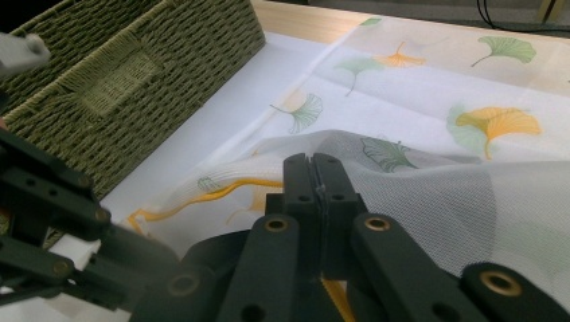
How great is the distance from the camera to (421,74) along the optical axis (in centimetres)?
29.8

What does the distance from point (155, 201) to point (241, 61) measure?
21.6cm

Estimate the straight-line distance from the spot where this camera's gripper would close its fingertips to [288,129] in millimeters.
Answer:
201

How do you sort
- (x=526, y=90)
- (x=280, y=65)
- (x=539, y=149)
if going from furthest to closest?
(x=280, y=65)
(x=526, y=90)
(x=539, y=149)

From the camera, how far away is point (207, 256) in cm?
7.0

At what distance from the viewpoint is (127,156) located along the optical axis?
1.105 ft

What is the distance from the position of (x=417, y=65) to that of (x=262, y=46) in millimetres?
212

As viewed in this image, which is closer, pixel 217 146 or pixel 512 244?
pixel 512 244

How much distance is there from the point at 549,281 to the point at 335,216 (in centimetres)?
18.0

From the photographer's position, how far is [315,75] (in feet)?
1.135

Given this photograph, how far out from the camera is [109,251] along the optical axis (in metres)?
0.151

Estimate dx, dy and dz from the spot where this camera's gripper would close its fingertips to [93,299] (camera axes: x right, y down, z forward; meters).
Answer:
(-0.101, 0.061, 0.028)

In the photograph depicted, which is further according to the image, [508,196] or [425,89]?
[425,89]

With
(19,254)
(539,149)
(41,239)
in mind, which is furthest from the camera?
(539,149)

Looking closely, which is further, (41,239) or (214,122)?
(214,122)

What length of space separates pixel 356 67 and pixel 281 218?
0.976 ft

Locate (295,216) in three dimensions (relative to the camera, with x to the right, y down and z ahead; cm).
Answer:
(0.3, 1.5, 7.9)

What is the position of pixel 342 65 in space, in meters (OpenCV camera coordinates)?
(0.067, -0.112, 0.342)

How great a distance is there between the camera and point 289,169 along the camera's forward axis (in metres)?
0.099

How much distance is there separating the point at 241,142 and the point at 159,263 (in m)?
0.182

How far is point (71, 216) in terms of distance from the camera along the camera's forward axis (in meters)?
0.145

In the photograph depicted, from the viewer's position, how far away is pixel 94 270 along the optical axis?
135mm

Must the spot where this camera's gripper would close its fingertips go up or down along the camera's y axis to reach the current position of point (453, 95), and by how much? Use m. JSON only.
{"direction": "up", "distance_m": 0.067}

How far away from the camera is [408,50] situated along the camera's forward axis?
0.324m

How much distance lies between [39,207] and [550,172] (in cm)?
29.8

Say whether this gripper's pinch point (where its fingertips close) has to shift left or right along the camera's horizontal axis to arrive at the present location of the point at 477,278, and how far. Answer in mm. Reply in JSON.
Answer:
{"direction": "right", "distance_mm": 28}

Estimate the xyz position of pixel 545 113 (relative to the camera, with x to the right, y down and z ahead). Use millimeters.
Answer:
(209, -38, 233)
